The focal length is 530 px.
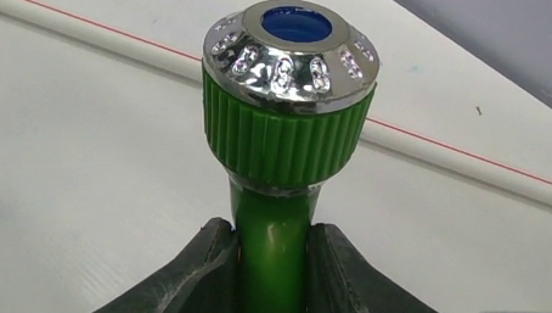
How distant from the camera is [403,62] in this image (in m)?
0.599

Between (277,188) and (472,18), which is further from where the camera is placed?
(472,18)

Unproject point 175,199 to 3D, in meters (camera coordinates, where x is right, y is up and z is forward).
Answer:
(-0.089, -0.038, 0.471)

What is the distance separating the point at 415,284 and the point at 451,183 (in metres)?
0.118

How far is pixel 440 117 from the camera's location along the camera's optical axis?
22.33 inches

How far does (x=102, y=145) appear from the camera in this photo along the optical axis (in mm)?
485

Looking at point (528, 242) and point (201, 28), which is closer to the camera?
point (528, 242)

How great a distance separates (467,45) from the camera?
636 mm

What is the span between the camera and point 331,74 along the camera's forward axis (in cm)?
10.5

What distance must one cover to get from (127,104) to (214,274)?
0.437m

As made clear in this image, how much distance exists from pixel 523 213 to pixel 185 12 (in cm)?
41.5

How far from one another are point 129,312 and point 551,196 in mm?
535

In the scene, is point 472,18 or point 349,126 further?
point 472,18

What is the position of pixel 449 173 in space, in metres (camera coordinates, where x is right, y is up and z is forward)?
(0.176, -0.017, 0.531)

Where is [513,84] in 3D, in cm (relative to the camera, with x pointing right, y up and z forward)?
(27.9, 8.4, 61.2)

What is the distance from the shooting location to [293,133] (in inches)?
4.14

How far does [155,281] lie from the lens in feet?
0.317

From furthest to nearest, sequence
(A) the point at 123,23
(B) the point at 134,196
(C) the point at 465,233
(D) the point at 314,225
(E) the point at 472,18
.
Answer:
1. (E) the point at 472,18
2. (A) the point at 123,23
3. (C) the point at 465,233
4. (B) the point at 134,196
5. (D) the point at 314,225

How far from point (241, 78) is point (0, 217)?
0.408 meters

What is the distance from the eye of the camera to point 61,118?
0.493 m

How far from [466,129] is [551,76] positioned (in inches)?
5.27

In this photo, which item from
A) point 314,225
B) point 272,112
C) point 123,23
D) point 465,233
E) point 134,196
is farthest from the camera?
point 123,23

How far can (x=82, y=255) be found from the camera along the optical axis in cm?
43.3
